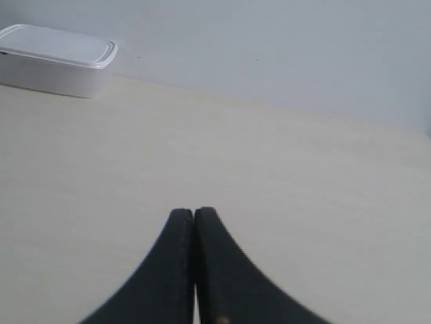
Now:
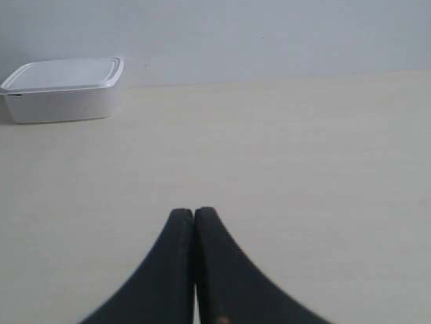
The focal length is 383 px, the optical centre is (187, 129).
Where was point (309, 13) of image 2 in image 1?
[305, 46]
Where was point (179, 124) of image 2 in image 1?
[160, 122]
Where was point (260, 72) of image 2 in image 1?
[247, 91]
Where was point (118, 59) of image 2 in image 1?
[113, 44]
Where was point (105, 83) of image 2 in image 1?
[95, 64]
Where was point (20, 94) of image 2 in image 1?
[6, 53]
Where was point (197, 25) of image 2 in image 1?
[198, 30]
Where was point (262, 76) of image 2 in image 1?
[248, 95]
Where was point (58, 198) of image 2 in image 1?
[25, 168]
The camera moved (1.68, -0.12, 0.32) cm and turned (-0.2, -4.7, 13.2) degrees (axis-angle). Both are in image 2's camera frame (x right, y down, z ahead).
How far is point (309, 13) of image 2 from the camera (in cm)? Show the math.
Match in image 1: (305, 46)
Lens distortion: small
Corrected for the turn = (305, 46) rotated by (0.2, 4.7, -13.2) degrees = (317, 13)
Disparity in x = 317 - 309 = 8 px, too small to triangulate
Depth ≈ 64.6 cm
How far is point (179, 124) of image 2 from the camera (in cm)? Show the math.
Match in image 1: (160, 122)
Lens distortion: small
Corrected for the turn = (160, 122) rotated by (0.2, 4.7, -13.2) degrees = (190, 123)
Disparity in x = 190 - 179 = 11 px
Pixels from centre = 190 - 187 = 3 px
Depth = (focal length * move right - pixels from centre * move ahead) / disparity = (383 * 1.68 - 3 * 0.32) / 11 = (643.44 - 0.96) / 11 = 642.48 / 11 = 58.4 cm
